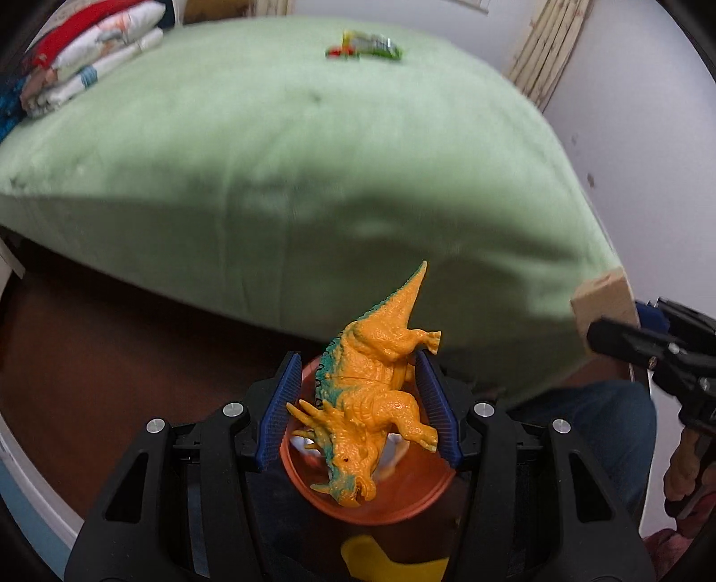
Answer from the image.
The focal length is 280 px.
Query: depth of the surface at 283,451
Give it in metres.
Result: around 0.268 metres
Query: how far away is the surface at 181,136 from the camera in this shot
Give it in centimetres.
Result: around 18.0 centimetres
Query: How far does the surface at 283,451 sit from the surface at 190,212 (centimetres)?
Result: around 26.8 centimetres
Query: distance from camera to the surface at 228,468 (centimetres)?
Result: around 4.8 centimetres
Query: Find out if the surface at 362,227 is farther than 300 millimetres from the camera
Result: nope
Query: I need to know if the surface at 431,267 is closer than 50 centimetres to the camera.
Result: yep
